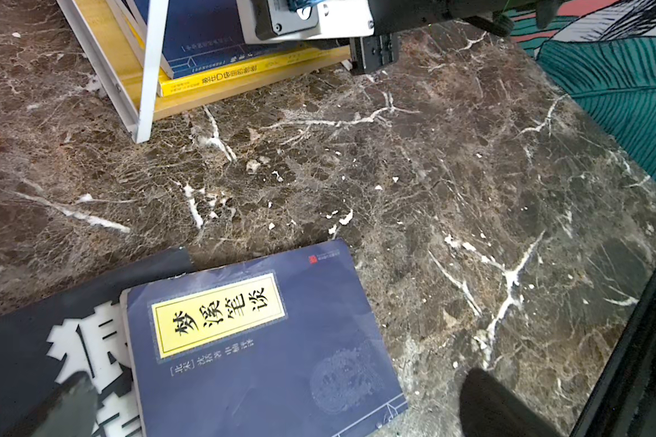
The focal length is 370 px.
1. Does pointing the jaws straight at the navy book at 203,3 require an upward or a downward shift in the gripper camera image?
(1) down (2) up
2
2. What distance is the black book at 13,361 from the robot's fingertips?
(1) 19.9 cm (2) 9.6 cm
1
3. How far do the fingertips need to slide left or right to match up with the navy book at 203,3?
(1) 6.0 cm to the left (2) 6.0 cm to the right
1
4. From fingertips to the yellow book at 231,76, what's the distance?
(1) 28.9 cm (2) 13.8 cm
1
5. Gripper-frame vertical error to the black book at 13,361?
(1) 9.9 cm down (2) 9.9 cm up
1
